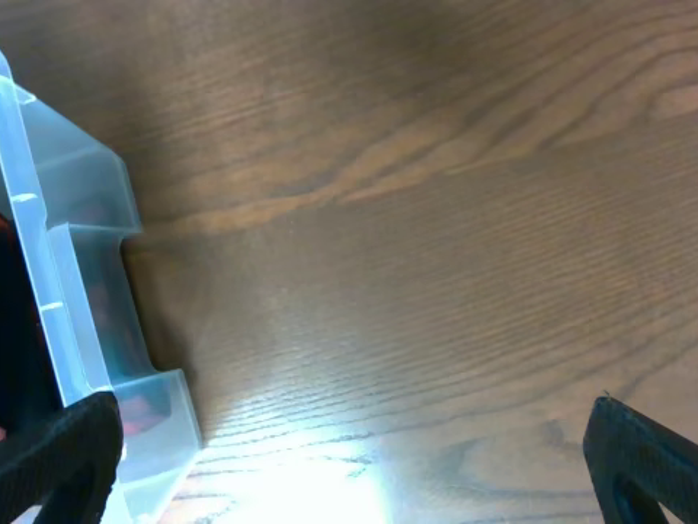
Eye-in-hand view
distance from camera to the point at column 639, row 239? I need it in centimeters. 31.8cm, roughly.
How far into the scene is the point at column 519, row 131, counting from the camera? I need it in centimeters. Looks like 32.7cm.
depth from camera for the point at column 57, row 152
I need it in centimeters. 26.3cm from the camera.
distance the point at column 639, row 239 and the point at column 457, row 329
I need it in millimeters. That's roughly 138mm.
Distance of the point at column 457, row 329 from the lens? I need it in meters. That's 0.325m.
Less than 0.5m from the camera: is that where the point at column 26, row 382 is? Yes
